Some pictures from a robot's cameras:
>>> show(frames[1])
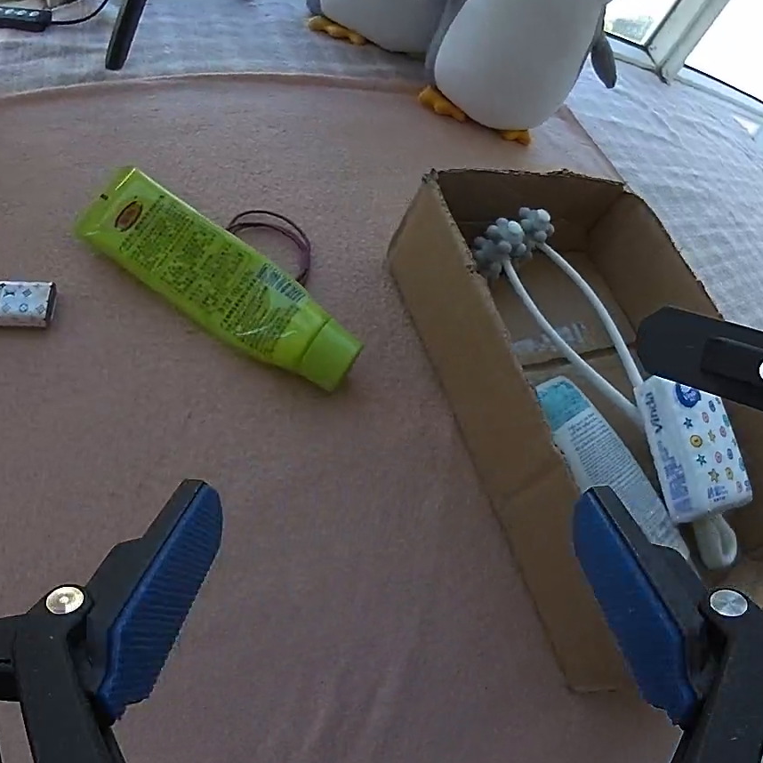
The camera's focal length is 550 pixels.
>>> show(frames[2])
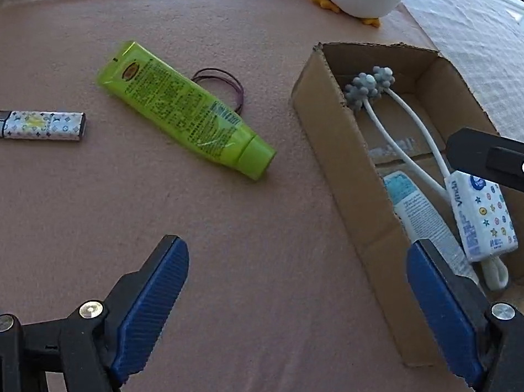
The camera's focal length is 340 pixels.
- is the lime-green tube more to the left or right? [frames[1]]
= left
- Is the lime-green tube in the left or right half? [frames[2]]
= left
